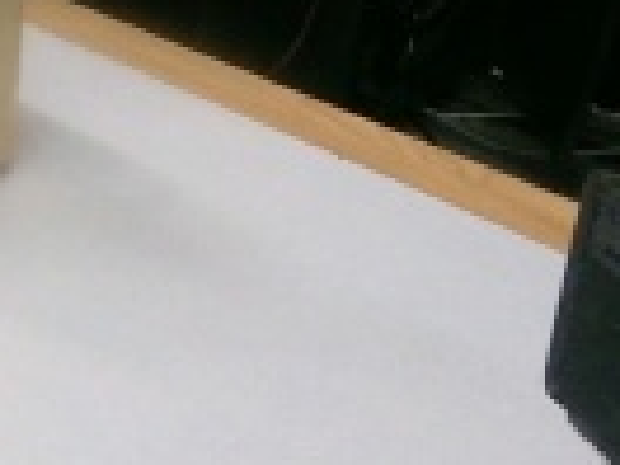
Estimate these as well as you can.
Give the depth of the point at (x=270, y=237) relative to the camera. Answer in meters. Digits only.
0.464
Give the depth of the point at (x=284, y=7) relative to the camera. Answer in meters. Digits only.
1.759
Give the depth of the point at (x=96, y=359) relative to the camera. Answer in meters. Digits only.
0.367
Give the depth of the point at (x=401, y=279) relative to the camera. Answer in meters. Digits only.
0.454
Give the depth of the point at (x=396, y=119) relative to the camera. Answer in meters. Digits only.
2.096
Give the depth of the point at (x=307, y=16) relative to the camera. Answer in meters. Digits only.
1.746
